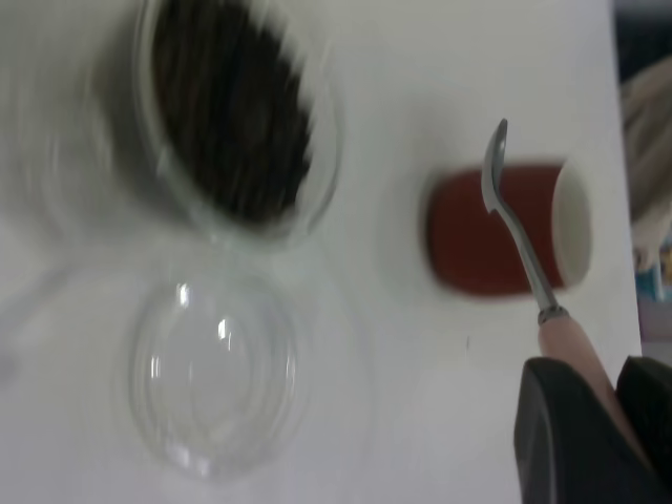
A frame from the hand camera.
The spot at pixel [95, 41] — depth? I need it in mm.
249 millimeters
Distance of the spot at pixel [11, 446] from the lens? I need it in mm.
217 millimeters
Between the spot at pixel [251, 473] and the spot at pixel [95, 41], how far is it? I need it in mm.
197 millimeters
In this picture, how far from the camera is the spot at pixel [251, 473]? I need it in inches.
11.8 inches
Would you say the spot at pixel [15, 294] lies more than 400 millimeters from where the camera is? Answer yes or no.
no
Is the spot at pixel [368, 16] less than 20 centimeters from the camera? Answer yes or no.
no
